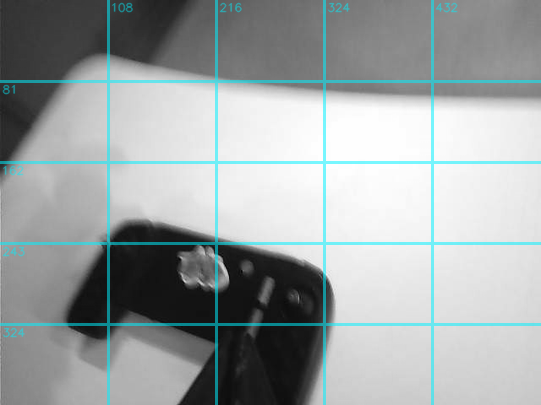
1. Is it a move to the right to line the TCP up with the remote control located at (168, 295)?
Nope.
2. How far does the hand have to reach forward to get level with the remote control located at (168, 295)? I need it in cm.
17.0 centimeters.
